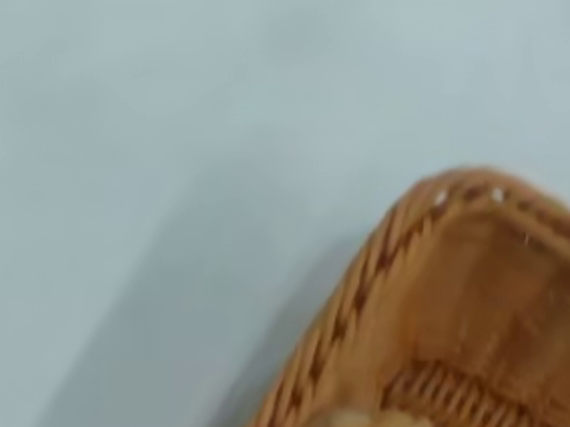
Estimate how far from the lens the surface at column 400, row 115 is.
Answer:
Depth: 51.3cm.
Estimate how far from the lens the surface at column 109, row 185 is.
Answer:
Depth: 48.2cm.
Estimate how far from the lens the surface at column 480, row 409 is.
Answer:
Depth: 46.5cm.
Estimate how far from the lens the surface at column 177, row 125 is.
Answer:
Depth: 49.4cm.
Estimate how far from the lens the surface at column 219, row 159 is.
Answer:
Depth: 49.3cm.
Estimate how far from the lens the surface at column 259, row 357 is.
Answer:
Depth: 47.0cm.
